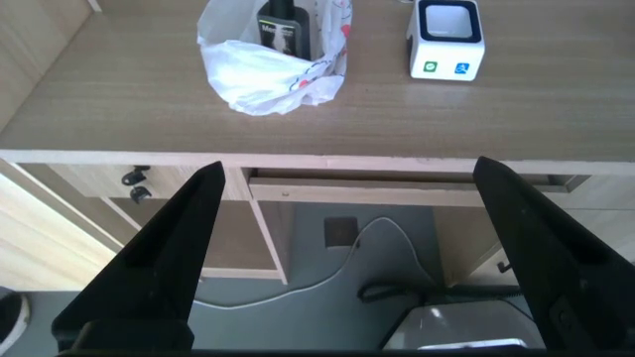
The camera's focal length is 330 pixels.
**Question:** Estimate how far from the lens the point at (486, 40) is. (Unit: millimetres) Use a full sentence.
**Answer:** The point at (486, 40) sits 548mm from the camera.

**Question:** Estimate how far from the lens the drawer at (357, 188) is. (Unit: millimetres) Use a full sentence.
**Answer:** The drawer at (357, 188) sits 509mm from the camera.

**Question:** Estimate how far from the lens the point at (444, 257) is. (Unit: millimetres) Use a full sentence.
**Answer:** The point at (444, 257) sits 1007mm from the camera.

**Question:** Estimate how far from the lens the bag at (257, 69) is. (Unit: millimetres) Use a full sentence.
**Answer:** The bag at (257, 69) sits 401mm from the camera.

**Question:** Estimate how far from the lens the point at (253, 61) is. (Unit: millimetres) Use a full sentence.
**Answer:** The point at (253, 61) sits 398mm from the camera.

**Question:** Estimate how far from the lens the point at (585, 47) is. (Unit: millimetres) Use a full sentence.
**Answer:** The point at (585, 47) sits 536mm from the camera.

